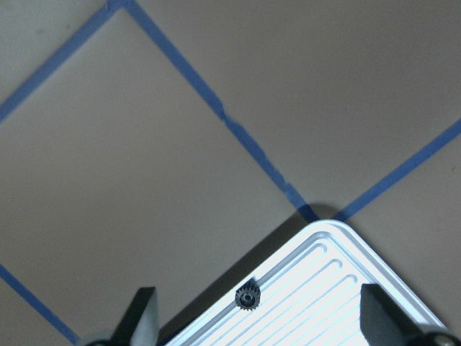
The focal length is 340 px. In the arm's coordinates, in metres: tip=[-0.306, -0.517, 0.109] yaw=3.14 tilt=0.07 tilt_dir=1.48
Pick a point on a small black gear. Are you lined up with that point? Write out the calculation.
Small black gear: at (248, 293)
Spot straight below the gripper: (247, 216)
Offset right in the picture ≈ 0.000 m
Offset up in the picture ≈ -0.068 m
Picture right, in the arm's axes = (cos(yaw), sin(yaw)) = (cos(3.14), sin(3.14)) = (-1.000, 0.002)
Picture up, in the arm's axes = (-sin(yaw), cos(yaw)) = (-0.002, -1.000)
Move = offset right · picture right + offset up · picture up = 0.000 · (-1.000, 0.002) + (-0.068) · (-0.002, -1.000) = (0.000, 0.068) m
New position = tip + move = (-0.306, -0.517) + (0.000, 0.068) = (-0.306, -0.449) m
Distance to move = √(0.000² + 0.068²) = 0.068 m
Lined up (within 0.02 m)? 0.068 ≥ 0.02, so no
